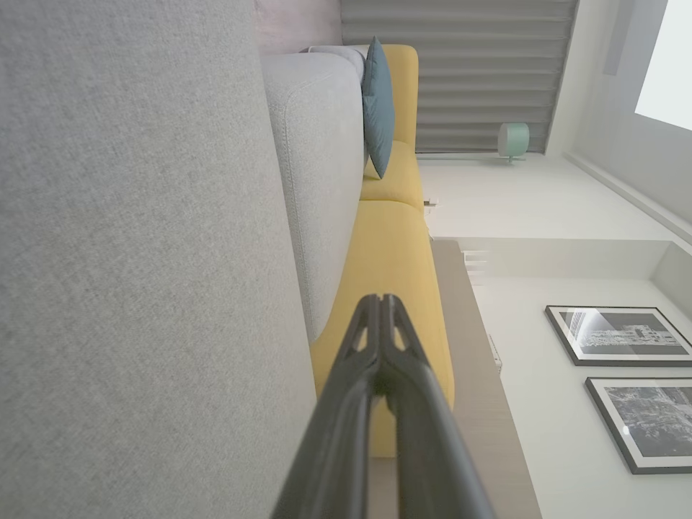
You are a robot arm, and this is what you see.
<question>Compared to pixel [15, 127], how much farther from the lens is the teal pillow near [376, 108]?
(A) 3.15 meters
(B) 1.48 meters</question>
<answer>(B)</answer>
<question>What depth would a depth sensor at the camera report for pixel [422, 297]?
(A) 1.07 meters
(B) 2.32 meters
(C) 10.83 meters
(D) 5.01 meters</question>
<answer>(A)</answer>
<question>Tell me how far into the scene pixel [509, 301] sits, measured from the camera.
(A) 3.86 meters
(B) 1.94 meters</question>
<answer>(B)</answer>
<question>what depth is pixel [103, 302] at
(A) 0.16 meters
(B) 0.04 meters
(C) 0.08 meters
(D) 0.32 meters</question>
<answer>(A)</answer>
